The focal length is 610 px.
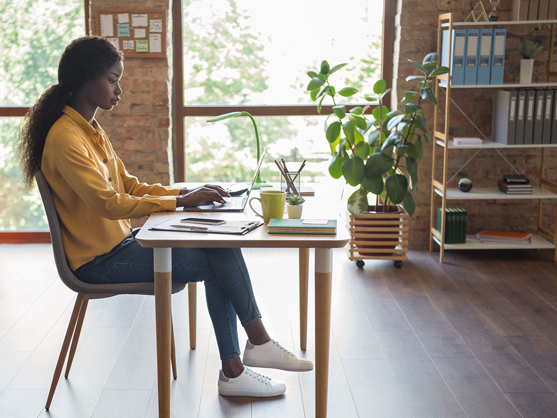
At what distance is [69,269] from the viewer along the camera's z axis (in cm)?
208

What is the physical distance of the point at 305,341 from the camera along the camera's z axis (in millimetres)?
2696

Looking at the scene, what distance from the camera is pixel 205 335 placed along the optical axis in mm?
2835

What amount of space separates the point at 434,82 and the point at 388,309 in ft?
5.67

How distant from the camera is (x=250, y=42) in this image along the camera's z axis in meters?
4.26

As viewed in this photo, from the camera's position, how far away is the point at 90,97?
221cm

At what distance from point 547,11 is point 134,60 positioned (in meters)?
2.63

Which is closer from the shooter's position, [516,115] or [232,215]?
[232,215]

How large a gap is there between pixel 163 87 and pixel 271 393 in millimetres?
2479

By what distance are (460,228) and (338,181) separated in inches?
36.2

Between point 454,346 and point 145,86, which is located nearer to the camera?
point 454,346

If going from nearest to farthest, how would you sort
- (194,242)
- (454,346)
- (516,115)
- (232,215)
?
(194,242), (232,215), (454,346), (516,115)

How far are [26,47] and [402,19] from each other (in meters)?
2.55

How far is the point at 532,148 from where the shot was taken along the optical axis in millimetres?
4231

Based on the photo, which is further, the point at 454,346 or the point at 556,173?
the point at 556,173

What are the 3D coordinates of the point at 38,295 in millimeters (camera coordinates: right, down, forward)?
(-1290, 467, 3320)

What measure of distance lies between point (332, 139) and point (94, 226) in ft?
6.12

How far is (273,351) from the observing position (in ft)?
7.29

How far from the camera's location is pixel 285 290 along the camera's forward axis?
3.45 metres

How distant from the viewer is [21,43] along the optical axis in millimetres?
4242

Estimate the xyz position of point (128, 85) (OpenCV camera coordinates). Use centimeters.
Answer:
(-100, -82, 411)

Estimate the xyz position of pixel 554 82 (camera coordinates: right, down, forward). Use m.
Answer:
(1.70, -0.78, 3.78)

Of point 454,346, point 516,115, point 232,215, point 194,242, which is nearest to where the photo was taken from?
point 194,242
